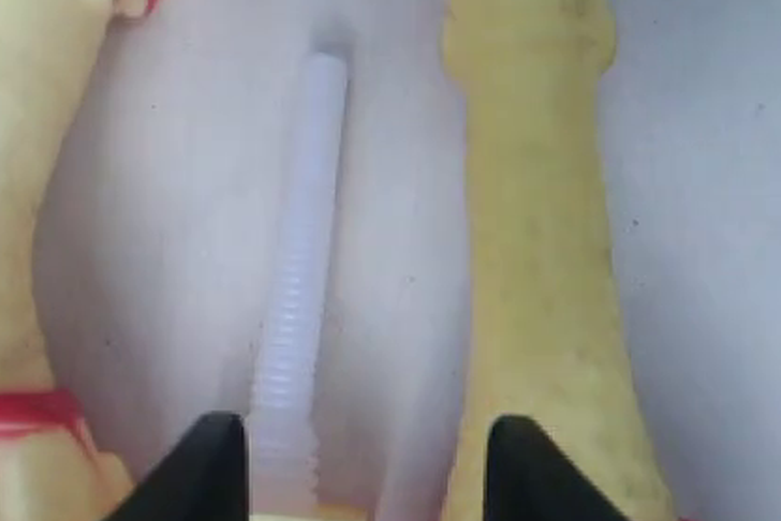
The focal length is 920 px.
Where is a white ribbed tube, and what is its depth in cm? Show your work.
Pixel: (283, 448)
Edge pixels: (277, 512), (311, 56)
Apparent size = sqrt((311 - 277)^2 + (512 - 56)^2) = 457 px
Physical size: about 10.1 cm
Distance from the camera = focal length * physical size / apparent size = 920 * 10.1 / 457 = 20.3 cm
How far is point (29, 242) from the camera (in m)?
0.191
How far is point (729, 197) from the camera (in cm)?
19.3
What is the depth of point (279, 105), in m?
0.213
